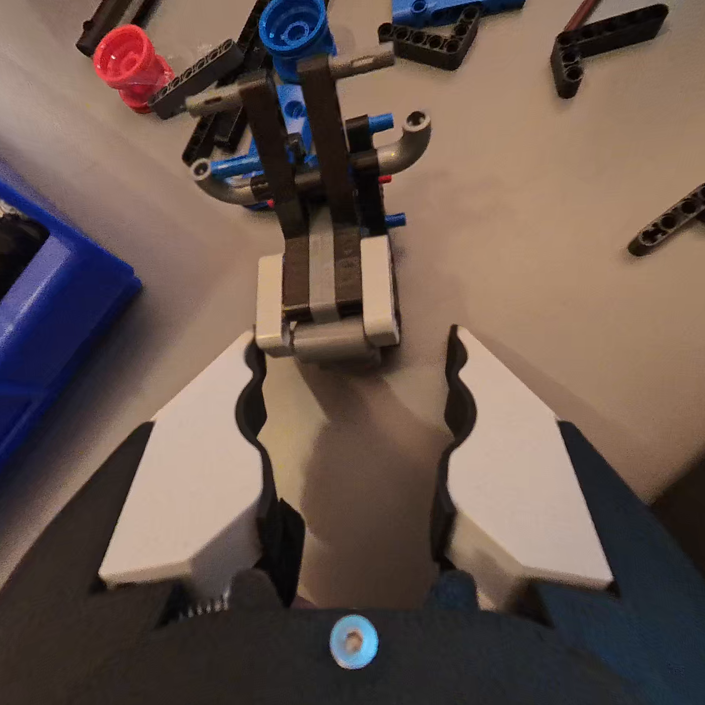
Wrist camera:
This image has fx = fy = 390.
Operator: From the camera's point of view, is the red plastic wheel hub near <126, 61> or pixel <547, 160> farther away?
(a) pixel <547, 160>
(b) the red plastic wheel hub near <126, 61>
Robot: b
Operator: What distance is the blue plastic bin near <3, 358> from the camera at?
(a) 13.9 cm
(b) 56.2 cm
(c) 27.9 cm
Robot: a
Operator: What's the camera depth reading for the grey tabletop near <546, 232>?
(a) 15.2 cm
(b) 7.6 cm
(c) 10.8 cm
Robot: a
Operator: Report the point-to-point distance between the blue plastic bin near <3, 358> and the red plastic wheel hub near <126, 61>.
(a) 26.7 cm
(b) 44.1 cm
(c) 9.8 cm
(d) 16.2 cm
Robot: d
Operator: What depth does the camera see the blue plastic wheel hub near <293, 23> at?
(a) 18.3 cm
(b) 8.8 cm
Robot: a
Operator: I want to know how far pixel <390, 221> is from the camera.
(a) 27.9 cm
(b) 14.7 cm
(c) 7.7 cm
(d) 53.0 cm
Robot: b
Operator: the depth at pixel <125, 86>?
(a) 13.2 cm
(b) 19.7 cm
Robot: b
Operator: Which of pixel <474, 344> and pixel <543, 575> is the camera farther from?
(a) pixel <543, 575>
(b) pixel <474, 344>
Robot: b
